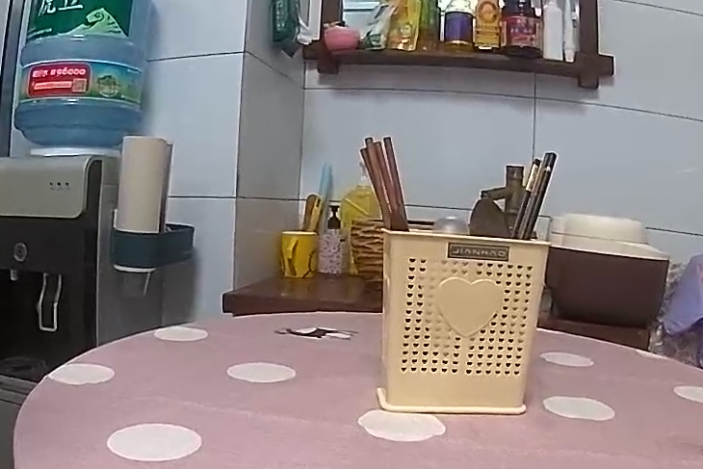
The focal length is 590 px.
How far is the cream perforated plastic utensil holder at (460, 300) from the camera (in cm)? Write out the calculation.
True span ~ 13.4 cm
Edge pixels: (383, 320), (535, 327)
Span in pixels = sqrt((535 - 383)**2 + (327 - 320)**2) = 152 px
Distance from the camera = focal length * true span / span in pixels = 590 * 13.4 / 152 = 52.0 cm
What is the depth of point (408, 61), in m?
1.339
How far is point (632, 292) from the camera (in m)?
0.912
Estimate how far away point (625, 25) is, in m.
1.227
